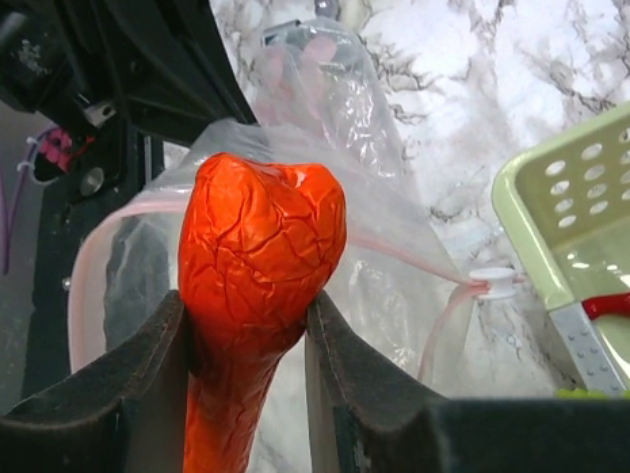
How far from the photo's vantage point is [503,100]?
0.337 meters

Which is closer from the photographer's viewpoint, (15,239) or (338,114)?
(338,114)

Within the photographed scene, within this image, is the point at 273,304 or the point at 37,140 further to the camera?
the point at 37,140

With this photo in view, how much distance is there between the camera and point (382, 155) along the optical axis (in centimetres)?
35.3

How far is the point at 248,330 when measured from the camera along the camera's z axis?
122mm

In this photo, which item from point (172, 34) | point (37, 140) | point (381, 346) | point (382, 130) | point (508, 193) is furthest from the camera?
point (37, 140)

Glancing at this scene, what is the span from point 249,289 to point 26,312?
1.401 ft

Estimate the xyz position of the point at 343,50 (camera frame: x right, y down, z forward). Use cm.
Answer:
(2.1, -13.8, 39.5)

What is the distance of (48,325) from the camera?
1.444 feet

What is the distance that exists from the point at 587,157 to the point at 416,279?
117mm

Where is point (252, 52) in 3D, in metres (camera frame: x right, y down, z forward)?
(-0.056, -0.165, 0.472)

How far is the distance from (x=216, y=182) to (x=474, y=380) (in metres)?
0.206

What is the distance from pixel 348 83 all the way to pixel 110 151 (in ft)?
0.821

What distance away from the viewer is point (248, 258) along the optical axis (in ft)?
0.382

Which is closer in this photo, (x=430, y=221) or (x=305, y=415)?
(x=305, y=415)

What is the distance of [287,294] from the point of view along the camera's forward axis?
12.1 cm

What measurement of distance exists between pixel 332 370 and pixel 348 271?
9.67 inches

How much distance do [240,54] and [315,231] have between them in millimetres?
399

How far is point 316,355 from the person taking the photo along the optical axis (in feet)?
0.338

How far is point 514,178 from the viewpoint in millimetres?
221

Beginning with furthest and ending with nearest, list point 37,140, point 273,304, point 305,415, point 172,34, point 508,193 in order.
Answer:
point 37,140, point 172,34, point 508,193, point 273,304, point 305,415

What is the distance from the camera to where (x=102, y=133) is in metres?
0.518

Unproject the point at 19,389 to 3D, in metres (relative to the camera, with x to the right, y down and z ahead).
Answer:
(-0.245, 0.127, 0.423)
